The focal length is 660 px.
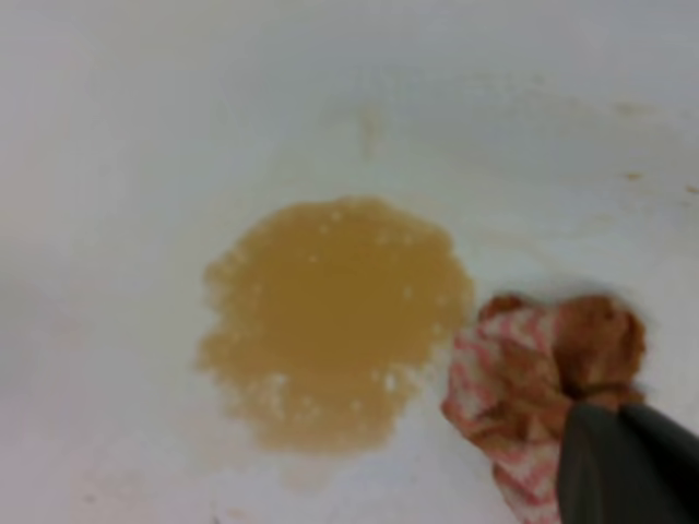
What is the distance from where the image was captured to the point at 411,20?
1.533 feet

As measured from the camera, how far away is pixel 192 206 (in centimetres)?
44.6

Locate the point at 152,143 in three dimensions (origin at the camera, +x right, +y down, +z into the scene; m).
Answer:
(-0.132, -0.098, 0.476)

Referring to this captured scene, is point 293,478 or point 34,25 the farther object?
point 34,25

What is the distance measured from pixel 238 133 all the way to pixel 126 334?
0.157 metres

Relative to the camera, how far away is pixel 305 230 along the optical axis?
1.374ft

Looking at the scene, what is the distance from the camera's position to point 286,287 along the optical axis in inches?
15.97

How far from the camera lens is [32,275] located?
1.484 feet

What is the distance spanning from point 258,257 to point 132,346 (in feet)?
0.312

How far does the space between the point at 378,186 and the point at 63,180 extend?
0.231 meters

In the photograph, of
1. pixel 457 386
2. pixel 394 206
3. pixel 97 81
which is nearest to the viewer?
pixel 457 386

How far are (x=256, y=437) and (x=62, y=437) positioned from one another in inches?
4.80

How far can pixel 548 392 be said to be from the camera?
0.319 metres

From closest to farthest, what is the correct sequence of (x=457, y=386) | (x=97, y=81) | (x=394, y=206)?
(x=457, y=386), (x=394, y=206), (x=97, y=81)

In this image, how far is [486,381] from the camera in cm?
32.5

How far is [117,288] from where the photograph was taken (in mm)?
433

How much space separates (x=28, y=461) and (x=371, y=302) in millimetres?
225

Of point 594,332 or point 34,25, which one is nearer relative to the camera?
point 594,332

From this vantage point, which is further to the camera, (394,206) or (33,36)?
(33,36)

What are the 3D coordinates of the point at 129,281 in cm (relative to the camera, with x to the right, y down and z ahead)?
(-13.5, 0.0, 43.3)

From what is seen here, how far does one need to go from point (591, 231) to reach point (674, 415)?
4.22 inches

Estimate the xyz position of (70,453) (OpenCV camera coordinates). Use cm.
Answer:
(-15.8, 10.2, 39.5)

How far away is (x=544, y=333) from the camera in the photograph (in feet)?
1.076
